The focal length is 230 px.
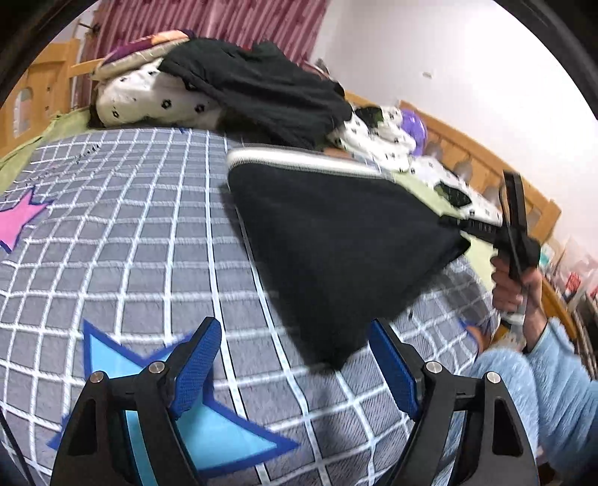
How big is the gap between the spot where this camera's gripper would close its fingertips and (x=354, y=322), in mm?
64

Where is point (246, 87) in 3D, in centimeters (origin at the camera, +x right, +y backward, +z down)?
(-11.1, -41.4, -39.6)

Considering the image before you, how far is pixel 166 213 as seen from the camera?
24.7cm

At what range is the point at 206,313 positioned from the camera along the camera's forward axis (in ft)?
0.572

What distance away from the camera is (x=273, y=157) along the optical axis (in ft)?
1.005

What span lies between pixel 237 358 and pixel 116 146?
1.581 ft

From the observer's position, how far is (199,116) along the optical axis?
1.577ft

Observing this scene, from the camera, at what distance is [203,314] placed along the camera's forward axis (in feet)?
0.566

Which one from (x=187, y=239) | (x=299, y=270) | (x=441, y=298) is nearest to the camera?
(x=299, y=270)

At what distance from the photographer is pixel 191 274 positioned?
197 mm

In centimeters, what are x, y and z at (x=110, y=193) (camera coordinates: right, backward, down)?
(-26.0, -23.6, -9.3)

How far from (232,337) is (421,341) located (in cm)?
19.9

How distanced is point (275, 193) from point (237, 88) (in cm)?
36.6

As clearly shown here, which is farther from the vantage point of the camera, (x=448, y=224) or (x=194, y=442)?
(x=448, y=224)

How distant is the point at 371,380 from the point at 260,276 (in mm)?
143

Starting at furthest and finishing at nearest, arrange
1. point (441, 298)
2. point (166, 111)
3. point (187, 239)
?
point (166, 111), point (441, 298), point (187, 239)

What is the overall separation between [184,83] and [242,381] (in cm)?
64.0

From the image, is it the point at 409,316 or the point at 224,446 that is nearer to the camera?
the point at 224,446

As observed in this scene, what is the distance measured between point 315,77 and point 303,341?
0.640 m

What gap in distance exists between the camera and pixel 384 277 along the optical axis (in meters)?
0.212

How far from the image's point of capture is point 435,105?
1.084 meters

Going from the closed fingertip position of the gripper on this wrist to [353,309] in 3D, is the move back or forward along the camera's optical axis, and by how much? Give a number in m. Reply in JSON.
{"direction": "forward", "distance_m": 0.049}

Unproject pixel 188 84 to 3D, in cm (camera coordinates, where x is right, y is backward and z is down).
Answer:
(-26.9, -41.0, -44.2)

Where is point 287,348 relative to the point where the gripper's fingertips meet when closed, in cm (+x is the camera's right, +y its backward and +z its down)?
(-0.6, -4.3, 3.6)

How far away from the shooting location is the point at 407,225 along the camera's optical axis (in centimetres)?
28.8

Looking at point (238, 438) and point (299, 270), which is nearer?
point (238, 438)

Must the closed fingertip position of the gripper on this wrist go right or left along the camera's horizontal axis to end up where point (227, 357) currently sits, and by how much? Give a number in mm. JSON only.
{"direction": "left", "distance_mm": 49}
